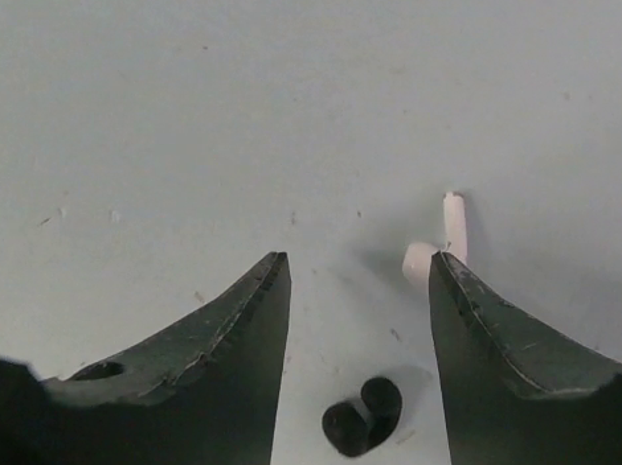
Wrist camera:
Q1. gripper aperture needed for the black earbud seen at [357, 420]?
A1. 0.6 inches wide.

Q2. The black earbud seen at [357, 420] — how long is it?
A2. Probably 1.0 inches.

